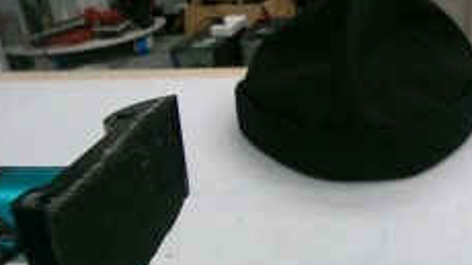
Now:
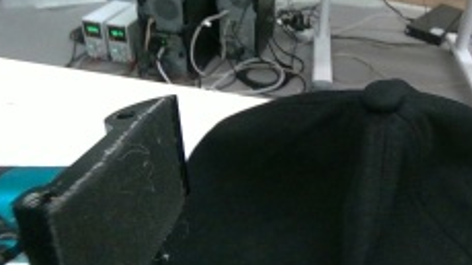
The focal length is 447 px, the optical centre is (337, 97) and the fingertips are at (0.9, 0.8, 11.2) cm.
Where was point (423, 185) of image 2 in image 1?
[394, 30]
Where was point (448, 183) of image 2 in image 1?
[410, 32]
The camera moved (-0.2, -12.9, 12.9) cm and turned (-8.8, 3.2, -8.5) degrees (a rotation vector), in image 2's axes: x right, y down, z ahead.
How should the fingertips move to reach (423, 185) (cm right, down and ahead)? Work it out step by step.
In image 1: (394, 30)
Lens distortion: small
Without the rotation = (394, 30) rotated by (8.8, -3.2, 8.5) degrees = (385, -34)
Parallax in y = -34 - 185 = -219 px
Pixels from centre = -34 - 97 = -131 px
Depth = (focal length * move down - pixels from centre * move ahead) / parallax = (447 * (-12.9) - (-131) * 12.9) / (-219) = (-5766.3 - (-1689.9)) / (-219) = -4076.4 / (-219) = 18.6 cm
Right of the camera = (x - centre x) * depth / focal length = (423 - 337) * 18.6 / 447 = 3.6 cm
Down from the camera = (y - centre y) * depth / focal length = (185 - 97) * 18.6 / 447 = 3.7 cm
Offset = (right, down, depth) - fingertips = (3.6, 3.7, 18.6) - (0.9, 0.8, 11.2) = (2.7, 2.9, 7.4) cm
Between the fingers? no
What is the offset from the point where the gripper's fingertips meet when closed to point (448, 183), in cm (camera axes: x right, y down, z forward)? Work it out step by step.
In image 1: (410, 32)
Lens distortion: small
Without the rotation = (410, 32) rotated by (8.8, -3.2, 8.5) degrees = (401, -29)
Parallax in y = -29 - 183 = -212 px
Pixels from centre = -29 - 97 = -126 px
Depth = (focal length * move down - pixels from centre * move ahead) / parallax = (447 * (-12.9) - (-126) * 12.9) / (-212) = (-5766.3 - (-1625.4)) / (-212) = -4140.9 / (-212) = 19.5 cm
Right of the camera = (x - centre x) * depth / focal length = (448 - 337) * 19.5 / 447 = 4.8 cm
Down from the camera = (y - centre y) * depth / focal length = (183 - 97) * 19.5 / 447 = 3.8 cm
Offset = (right, down, depth) - fingertips = (4.8, 3.8, 19.5) - (0.9, 0.8, 11.2) = (3.9, 3.0, 8.3) cm
Between the fingers? no
